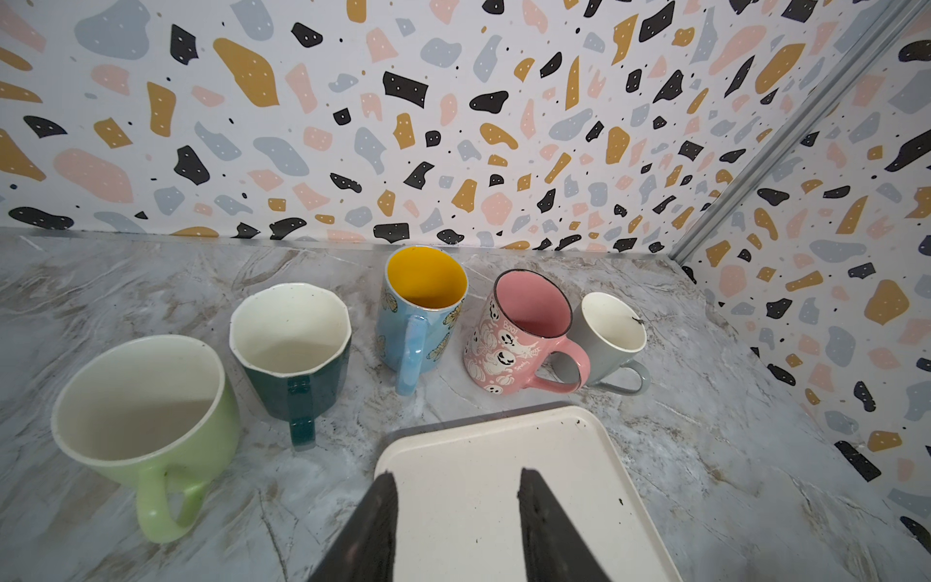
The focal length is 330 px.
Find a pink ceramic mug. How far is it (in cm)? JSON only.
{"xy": [519, 354], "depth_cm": 32.9}
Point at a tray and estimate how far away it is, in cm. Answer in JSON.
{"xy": [457, 467], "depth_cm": 32.6}
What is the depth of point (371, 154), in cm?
42.6
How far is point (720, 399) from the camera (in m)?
0.493
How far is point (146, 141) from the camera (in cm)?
34.9
